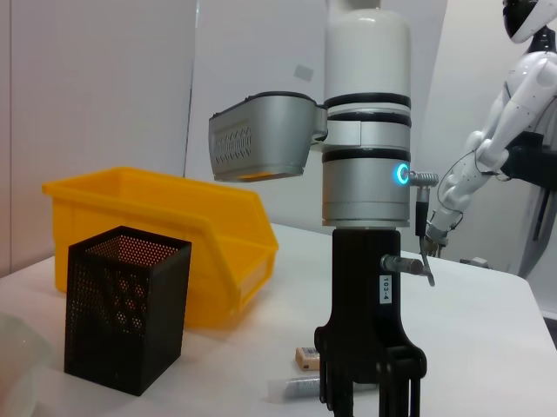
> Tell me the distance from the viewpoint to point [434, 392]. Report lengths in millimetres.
478
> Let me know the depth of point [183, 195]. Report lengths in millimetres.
631
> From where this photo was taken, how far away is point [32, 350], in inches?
15.2
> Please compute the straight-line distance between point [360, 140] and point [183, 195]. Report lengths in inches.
14.3
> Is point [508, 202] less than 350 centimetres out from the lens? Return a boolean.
True
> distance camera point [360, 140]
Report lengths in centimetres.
30.4
